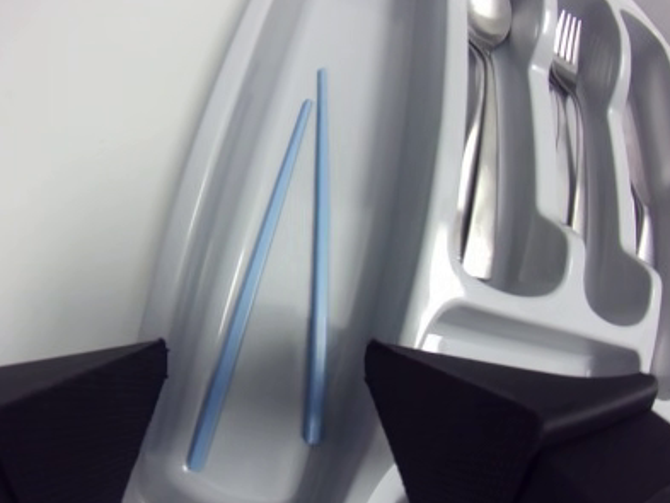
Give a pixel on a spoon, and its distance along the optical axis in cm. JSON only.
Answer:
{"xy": [488, 12], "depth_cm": 19.6}

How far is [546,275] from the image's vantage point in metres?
0.143

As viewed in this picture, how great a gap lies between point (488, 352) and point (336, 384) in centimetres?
6.7

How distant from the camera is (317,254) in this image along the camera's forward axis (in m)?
0.167

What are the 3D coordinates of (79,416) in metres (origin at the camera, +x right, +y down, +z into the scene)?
(-0.046, 0.031, 0.056)

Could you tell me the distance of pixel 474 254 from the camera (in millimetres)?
175

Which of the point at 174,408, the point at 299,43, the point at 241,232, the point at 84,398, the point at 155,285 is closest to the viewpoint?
the point at 84,398

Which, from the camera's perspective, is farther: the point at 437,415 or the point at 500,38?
the point at 500,38

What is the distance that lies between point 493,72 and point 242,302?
192 mm

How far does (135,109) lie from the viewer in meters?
0.171

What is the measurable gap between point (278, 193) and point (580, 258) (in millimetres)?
134

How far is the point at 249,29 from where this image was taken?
0.130 m

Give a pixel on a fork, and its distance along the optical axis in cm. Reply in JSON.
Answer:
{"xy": [573, 48], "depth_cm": 20.9}

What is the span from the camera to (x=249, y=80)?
0.135m

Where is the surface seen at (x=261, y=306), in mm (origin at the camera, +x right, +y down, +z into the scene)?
(-30, 23, 159)

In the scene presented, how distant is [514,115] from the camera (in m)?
0.192

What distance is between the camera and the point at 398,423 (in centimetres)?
8.9

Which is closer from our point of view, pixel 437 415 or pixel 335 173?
pixel 437 415

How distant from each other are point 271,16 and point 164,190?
9.2 centimetres
